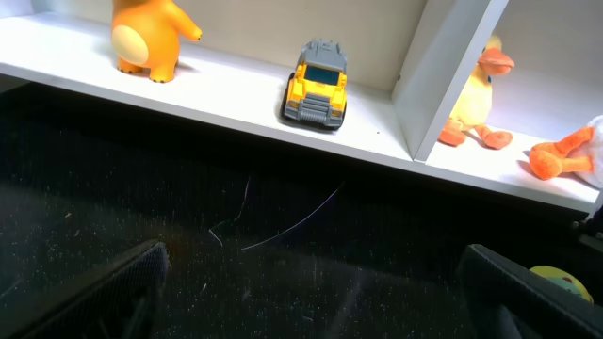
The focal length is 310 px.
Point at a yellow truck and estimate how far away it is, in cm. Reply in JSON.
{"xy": [315, 100], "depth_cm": 28.3}
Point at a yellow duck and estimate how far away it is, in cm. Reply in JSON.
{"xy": [472, 108], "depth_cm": 34.5}
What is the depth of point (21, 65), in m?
0.298
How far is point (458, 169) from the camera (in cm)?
30.9
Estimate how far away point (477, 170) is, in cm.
31.5
